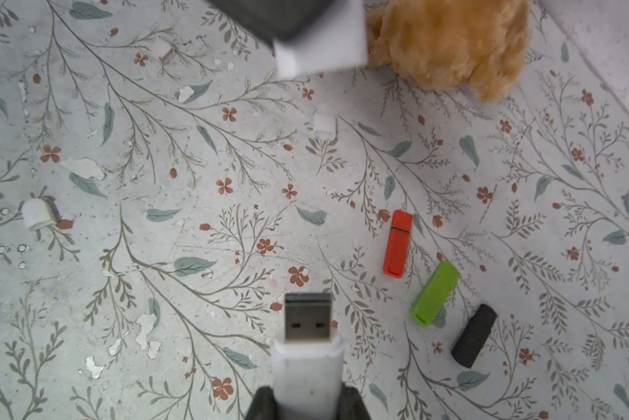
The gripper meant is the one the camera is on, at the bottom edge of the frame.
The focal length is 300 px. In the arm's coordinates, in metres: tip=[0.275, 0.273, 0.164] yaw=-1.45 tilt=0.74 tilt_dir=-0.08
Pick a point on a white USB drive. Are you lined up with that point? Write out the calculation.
White USB drive: at (308, 343)
Going straight down, the gripper lands at: (308, 406)
Offset right in the picture: about -0.004 m
Offset up in the picture: about 0.019 m
Picture right, in the arm's axes = (cos(yaw), sin(yaw)) = (cos(-1.45), sin(-1.45)) = (0.121, -0.993)
Picture up, in the arm's axes = (-sin(yaw), cos(yaw)) = (0.993, 0.121)
Move = offset right * picture right + offset up * picture up = -0.004 * (0.121, -0.993) + 0.019 * (0.993, 0.121) = (0.018, 0.006) m
New position = tip + move = (0.275, 0.273) + (0.018, 0.006) = (0.293, 0.279) m
Distance to move = sqrt(0.018^2 + 0.006^2) = 0.019 m
Lined up (within 0.02 m)? 0.019 < 0.02, so yes
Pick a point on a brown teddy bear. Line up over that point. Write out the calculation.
Brown teddy bear: at (450, 31)
Going straight down, the gripper lands at: (308, 406)
Offset right in the picture: about 0.124 m
Offset up in the picture: about 0.229 m
Picture right, in the arm's axes = (cos(yaw), sin(yaw)) = (cos(-1.45), sin(-1.45)) = (0.121, -0.993)
Picture up, in the arm's axes = (-sin(yaw), cos(yaw)) = (0.993, 0.121)
Move = offset right * picture right + offset up * picture up = 0.124 * (0.121, -0.993) + 0.229 * (0.993, 0.121) = (0.242, -0.095) m
New position = tip + move = (0.275, 0.273) + (0.242, -0.095) = (0.517, 0.178) m
Distance to move = sqrt(0.242^2 + (-0.095)^2) = 0.260 m
Lined up already (within 0.02 m)? 0.260 >= 0.02, so no
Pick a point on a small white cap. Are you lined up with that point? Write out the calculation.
Small white cap: at (37, 213)
Going straight down, the gripper lands at: (308, 406)
Offset right in the picture: about -0.174 m
Offset up in the picture: about 0.093 m
Picture right, in the arm's axes = (cos(yaw), sin(yaw)) = (cos(-1.45), sin(-1.45)) = (0.121, -0.993)
Picture up, in the arm's axes = (-sin(yaw), cos(yaw)) = (0.993, 0.121)
Move = offset right * picture right + offset up * picture up = -0.174 * (0.121, -0.993) + 0.093 * (0.993, 0.121) = (0.071, 0.184) m
New position = tip + move = (0.275, 0.273) + (0.071, 0.184) = (0.346, 0.457) m
Distance to move = sqrt(0.071^2 + 0.184^2) = 0.197 m
Lined up (within 0.02 m)? 0.197 >= 0.02, so no
